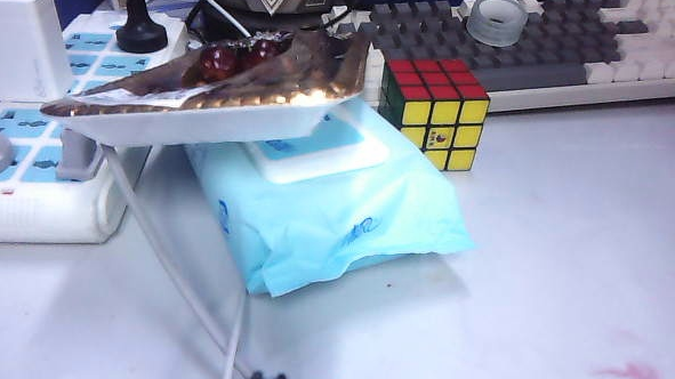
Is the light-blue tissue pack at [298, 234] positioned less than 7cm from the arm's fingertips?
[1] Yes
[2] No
[2]
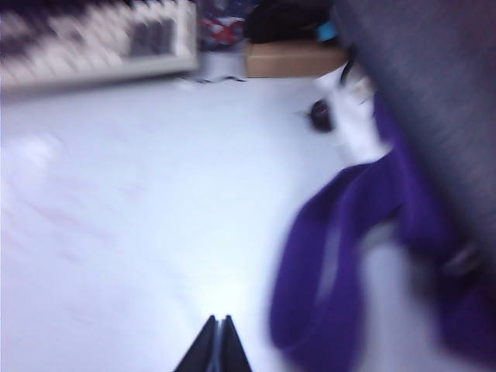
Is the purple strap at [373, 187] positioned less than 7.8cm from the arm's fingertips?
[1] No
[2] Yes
[1]
